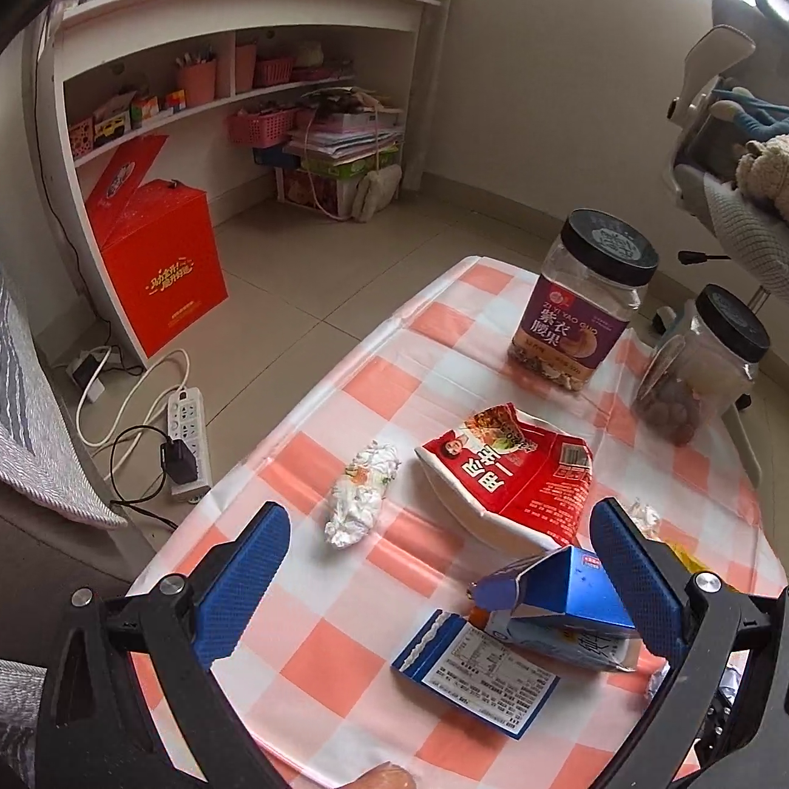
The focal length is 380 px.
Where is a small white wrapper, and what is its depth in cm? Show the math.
Position in the image: (360, 492)
Edge pixels: (334, 484), (381, 504)
Size in the image = √((381 − 334)² + (504 − 484)²) = 51 px
Actual size ≈ 3.8 cm
Distance = focal length × actual size / size in the image = 380 × 3.8 / 51 = 28.3 cm
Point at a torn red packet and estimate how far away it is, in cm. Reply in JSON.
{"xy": [508, 474], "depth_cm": 27.8}
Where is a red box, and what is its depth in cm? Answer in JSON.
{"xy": [156, 260], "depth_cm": 54.7}
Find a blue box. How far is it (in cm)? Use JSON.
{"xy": [562, 595], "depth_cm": 16.2}
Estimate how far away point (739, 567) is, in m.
0.28
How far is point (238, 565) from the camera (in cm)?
7.6
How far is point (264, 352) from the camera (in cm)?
70.3
